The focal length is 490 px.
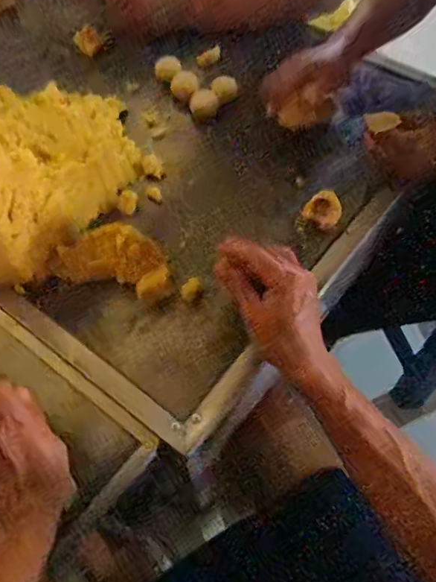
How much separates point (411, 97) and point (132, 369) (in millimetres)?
597

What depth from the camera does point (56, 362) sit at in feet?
1.64

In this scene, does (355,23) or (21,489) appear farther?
(355,23)

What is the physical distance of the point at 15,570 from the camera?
1.203 ft

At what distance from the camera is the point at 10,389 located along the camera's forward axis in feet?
1.38

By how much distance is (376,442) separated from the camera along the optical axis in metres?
0.43

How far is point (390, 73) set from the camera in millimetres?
747

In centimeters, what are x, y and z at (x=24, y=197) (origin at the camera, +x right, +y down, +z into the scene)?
(-20.1, -9.6, 51.7)

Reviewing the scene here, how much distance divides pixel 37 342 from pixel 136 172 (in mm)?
244

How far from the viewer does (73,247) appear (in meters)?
0.54

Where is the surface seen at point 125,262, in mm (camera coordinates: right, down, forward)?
(-100, -29, 532)

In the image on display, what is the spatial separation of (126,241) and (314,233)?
0.21 metres

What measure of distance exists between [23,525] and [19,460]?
0.05 metres

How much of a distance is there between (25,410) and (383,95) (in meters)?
0.69

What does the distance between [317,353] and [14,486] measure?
283mm

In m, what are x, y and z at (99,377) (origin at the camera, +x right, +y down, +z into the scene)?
(-0.119, 0.088, 0.490)

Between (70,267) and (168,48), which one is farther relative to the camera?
(168,48)

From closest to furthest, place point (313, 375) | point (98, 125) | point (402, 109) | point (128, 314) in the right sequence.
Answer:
point (313, 375)
point (128, 314)
point (98, 125)
point (402, 109)

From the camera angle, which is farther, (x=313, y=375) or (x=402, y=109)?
(x=402, y=109)

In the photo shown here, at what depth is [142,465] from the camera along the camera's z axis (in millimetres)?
444

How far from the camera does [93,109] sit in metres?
0.65

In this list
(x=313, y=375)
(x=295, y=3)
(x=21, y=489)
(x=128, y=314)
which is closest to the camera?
(x=21, y=489)

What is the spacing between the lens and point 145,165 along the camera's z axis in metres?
0.62
